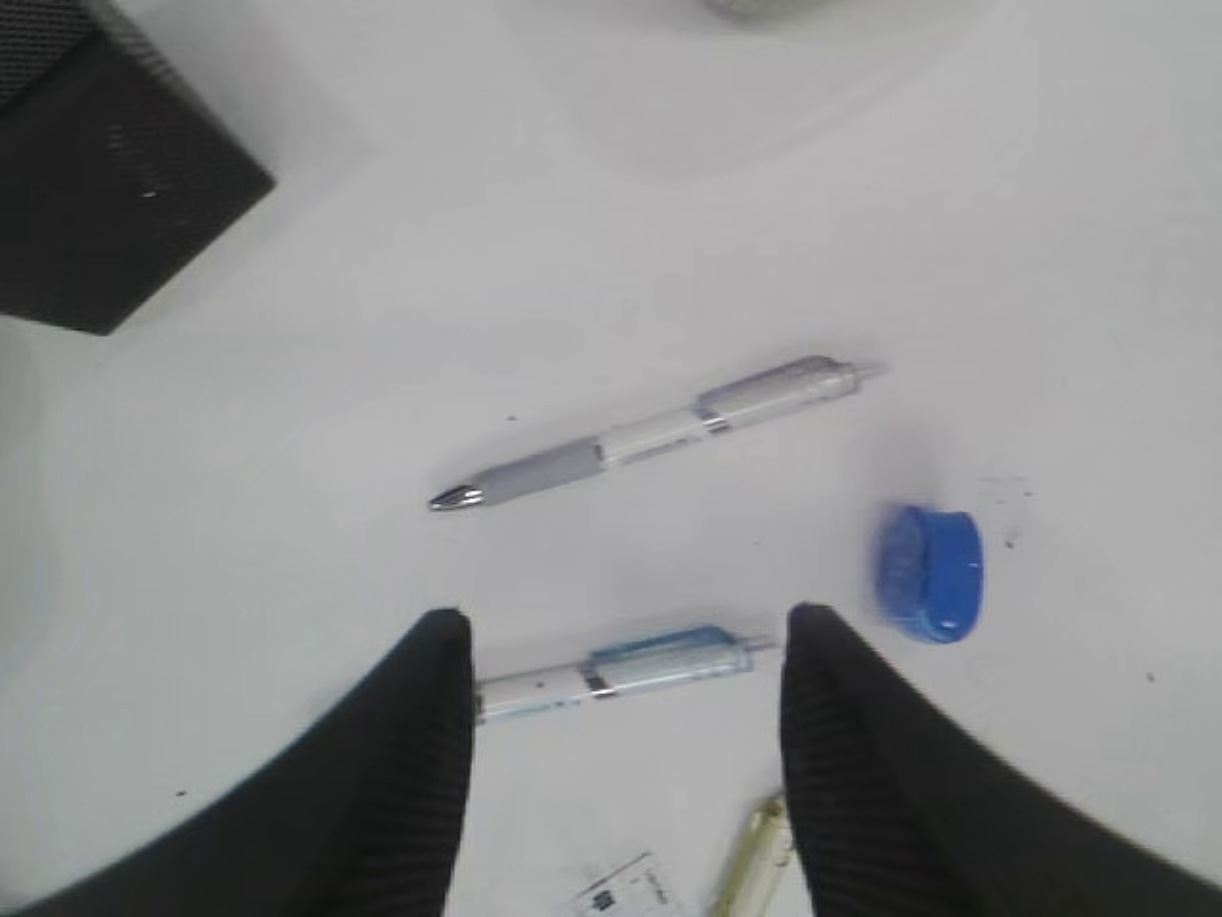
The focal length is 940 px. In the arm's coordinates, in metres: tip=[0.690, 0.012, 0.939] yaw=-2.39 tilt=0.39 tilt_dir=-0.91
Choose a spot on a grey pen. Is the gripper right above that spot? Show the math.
Grey pen: at (652, 432)
Spot straight below the gripper: (600, 538)
Error right in the image: about 0.016 m
Error up in the image: about 0.033 m
Image right, in the arm's axes = (cos(yaw), sin(yaw)) = (cos(-2.39), sin(-2.39)) = (-0.731, -0.683)
Image up, in the arm's axes = (-sin(yaw), cos(yaw)) = (0.683, -0.731)
Move = error right * image right + error up * image up = 0.016 * (-0.731, -0.683) + 0.033 * (0.683, -0.731) = (0.011, -0.035) m
New position = tip + move = (0.690, 0.012) + (0.011, -0.035) = (0.701, -0.023) m
Distance to move = sqrt(0.011^2 + (-0.035)^2) = 0.037 m
Lined up (within 0.02 m)? 0.037 >= 0.02, so no
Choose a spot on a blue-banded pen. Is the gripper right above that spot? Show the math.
Blue-banded pen: at (621, 669)
Spot straight below the gripper: (600, 538)
Error right in the image: about 0.007 m
Error up in the image: about -0.039 m
Image right, in the arm's axes = (cos(yaw), sin(yaw)) = (cos(-2.39), sin(-2.39)) = (-0.731, -0.683)
Image up, in the arm's axes = (-sin(yaw), cos(yaw)) = (0.683, -0.731)
Move = error right * image right + error up * image up = 0.007 * (-0.731, -0.683) + (-0.039) * (0.683, -0.731) = (-0.032, 0.024) m
New position = tip + move = (0.690, 0.012) + (-0.032, 0.024) = (0.658, 0.036) m
Distance to move = sqrt((-0.032)^2 + 0.024^2) = 0.040 m
Lined up (within 0.02 m)? 0.040 >= 0.02, so no
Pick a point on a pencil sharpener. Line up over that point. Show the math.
Pencil sharpener: at (928, 568)
Spot straight below the gripper: (600, 538)
Error right in the image: about 0.092 m
Error up in the image: about -0.005 m
Image right, in the arm's axes = (cos(yaw), sin(yaw)) = (cos(-2.39), sin(-2.39)) = (-0.731, -0.683)
Image up, in the arm's axes = (-sin(yaw), cos(yaw)) = (0.683, -0.731)
Move = error right * image right + error up * image up = 0.092 * (-0.731, -0.683) + (-0.005) * (0.683, -0.731) = (-0.071, -0.059) m
New position = tip + move = (0.690, 0.012) + (-0.071, -0.059) = (0.619, -0.047) m
Distance to move = sqrt((-0.071)^2 + (-0.059)^2) = 0.092 m
Lined up before the move (within 0.02 m)? 0.092 >= 0.02, so no
